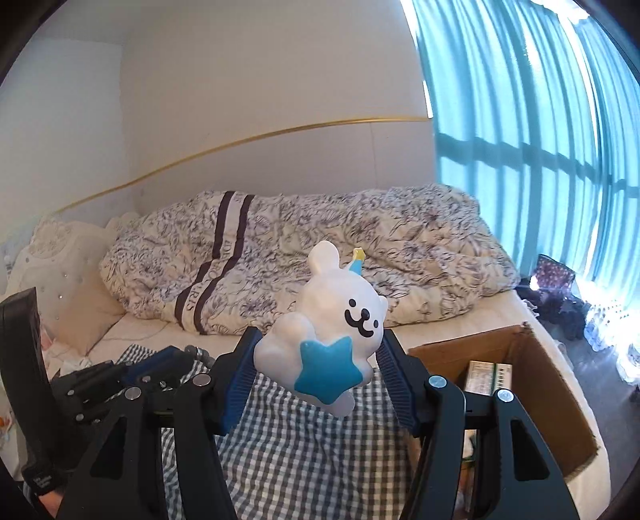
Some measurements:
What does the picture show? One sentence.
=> A black gripper holds a small white toy above a bed with a floral quilt, a checked cloth and an open cardboard box.
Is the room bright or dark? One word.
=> Bright
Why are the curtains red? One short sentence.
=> The curtains are not red; they are light blue.
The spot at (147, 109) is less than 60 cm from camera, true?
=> Nope
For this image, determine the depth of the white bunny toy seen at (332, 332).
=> 9.8 cm
